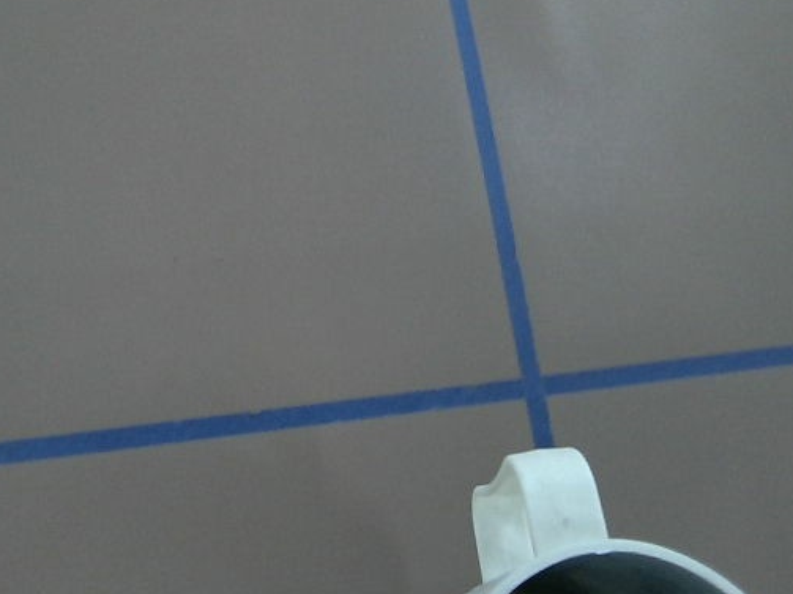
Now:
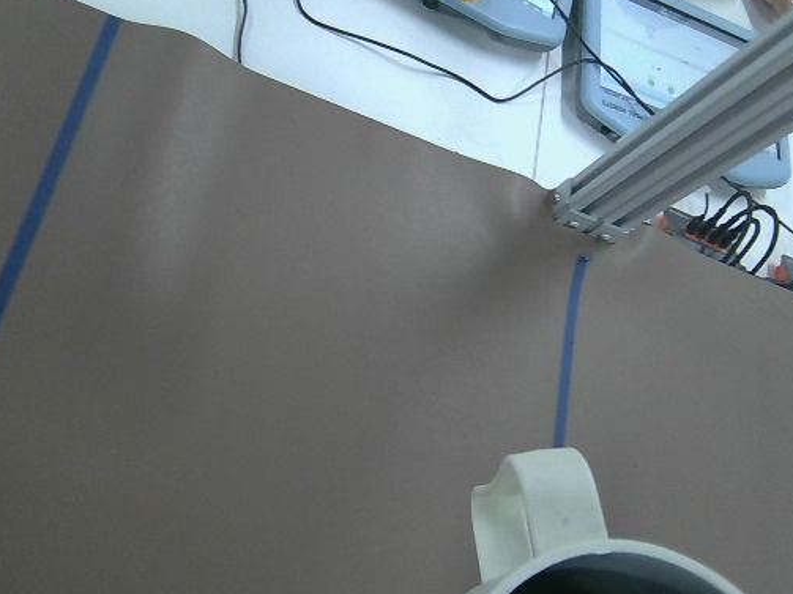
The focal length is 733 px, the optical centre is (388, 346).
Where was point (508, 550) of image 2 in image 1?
moved
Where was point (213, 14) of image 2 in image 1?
out of view
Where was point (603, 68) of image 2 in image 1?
out of view
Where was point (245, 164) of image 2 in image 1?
out of view
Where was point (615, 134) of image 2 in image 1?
out of view
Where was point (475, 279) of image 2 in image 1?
out of view
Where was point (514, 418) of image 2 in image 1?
out of view
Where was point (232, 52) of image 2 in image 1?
out of view
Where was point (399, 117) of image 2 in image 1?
out of view
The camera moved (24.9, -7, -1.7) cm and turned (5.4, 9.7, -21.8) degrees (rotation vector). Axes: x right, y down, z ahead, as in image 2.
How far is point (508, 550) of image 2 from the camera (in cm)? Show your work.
Match in image 1: it moved, so can't triangulate
Depth by eye ~ 20.8 cm
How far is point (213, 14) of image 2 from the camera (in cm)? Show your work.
Match in image 1: out of view, so can't triangulate
Depth by eye ~ 66.5 cm
